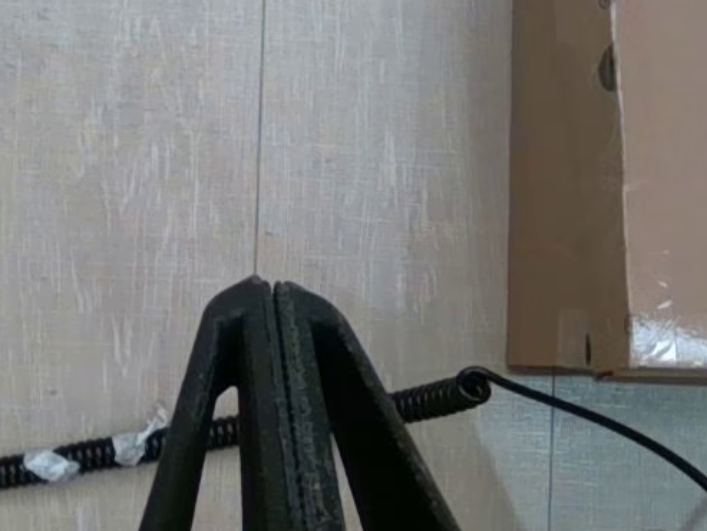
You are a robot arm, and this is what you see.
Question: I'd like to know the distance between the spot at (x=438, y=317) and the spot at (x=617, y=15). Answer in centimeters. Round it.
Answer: Best guess: 22 centimeters.

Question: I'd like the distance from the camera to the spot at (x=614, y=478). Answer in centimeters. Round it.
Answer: 66 centimeters from the camera.

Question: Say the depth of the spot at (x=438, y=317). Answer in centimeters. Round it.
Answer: 65 centimeters from the camera.

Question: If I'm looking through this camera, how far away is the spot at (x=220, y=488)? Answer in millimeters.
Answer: It's about 593 millimeters away.

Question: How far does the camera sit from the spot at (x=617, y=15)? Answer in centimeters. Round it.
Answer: That's 54 centimeters.

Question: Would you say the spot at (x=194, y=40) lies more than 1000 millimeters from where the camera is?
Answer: nope

